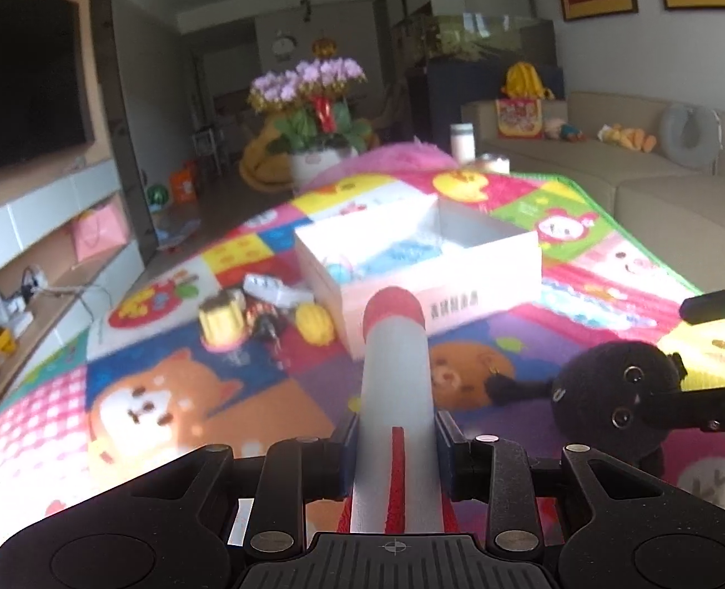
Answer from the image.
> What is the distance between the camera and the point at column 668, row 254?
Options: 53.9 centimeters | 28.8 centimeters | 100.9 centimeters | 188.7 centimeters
100.9 centimeters
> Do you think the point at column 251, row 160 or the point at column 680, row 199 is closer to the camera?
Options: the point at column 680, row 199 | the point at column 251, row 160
the point at column 680, row 199
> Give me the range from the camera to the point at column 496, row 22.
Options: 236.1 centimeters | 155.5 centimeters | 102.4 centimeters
236.1 centimeters
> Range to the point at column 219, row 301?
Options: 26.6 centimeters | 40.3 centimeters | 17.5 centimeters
40.3 centimeters
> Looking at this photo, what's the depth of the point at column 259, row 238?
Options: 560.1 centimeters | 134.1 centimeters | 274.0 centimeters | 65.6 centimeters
65.6 centimeters
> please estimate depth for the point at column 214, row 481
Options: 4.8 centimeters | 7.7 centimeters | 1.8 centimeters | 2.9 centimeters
7.7 centimeters
